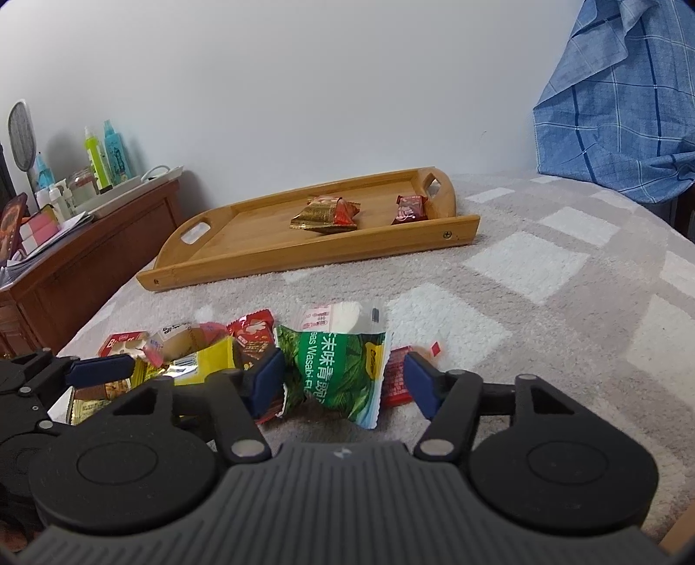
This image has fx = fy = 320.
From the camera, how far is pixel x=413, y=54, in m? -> 0.519 m.
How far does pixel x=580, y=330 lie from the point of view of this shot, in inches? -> 6.5 in.
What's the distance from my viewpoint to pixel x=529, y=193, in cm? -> 39.1 cm.
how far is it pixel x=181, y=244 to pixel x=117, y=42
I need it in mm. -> 718 mm.
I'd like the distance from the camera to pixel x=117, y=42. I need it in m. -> 0.532 m.
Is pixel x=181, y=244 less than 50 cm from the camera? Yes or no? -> Yes.
